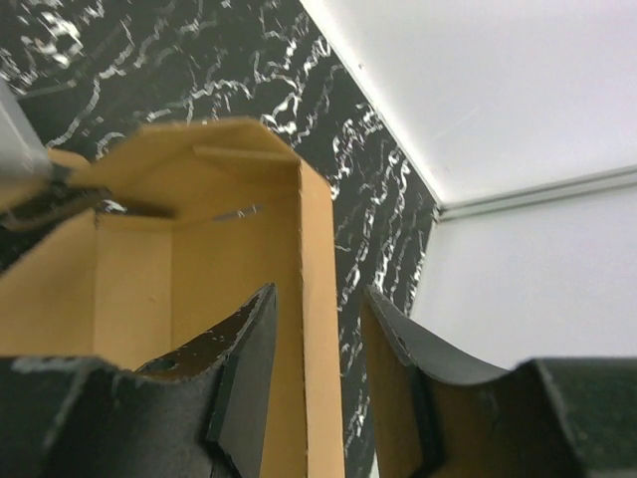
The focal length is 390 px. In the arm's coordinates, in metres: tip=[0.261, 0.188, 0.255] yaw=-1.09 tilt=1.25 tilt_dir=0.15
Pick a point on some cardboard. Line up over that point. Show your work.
Cardboard: pixel (122, 289)
Spot straight below the gripper: (119, 319)
Offset right in the picture ~ -0.001 m
Offset up in the picture ~ 0.023 m
Picture right, in the arm's axes = (cos(yaw), sin(yaw)) = (cos(-1.09), sin(-1.09)) = (0.462, -0.887)
Picture up, in the arm's axes = (-sin(yaw), cos(yaw)) = (0.887, 0.462)
Move = offset right * picture right + offset up * picture up = -0.001 * (0.462, -0.887) + 0.023 * (0.887, 0.462) = (0.020, 0.012) m
New position = tip + move = (0.261, 0.188) + (0.020, 0.012) = (0.281, 0.200) m
Length of the move = sqrt(0.020**2 + 0.012**2) = 0.023 m
Lined up before the move (within 0.02 m)? 0.023 >= 0.02, so no
